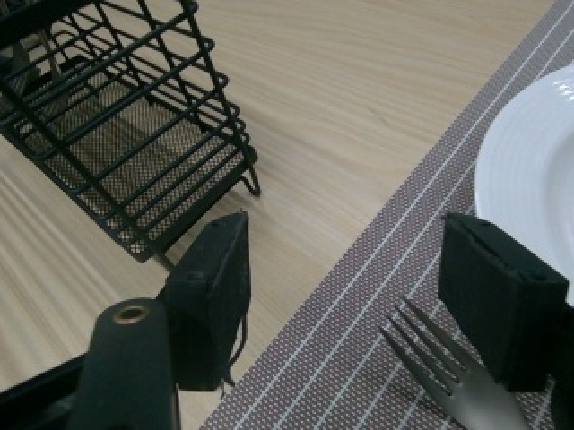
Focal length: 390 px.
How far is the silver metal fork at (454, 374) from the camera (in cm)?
15.7
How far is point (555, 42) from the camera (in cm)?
27.2
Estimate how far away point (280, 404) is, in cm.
16.0
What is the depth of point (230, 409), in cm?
16.2
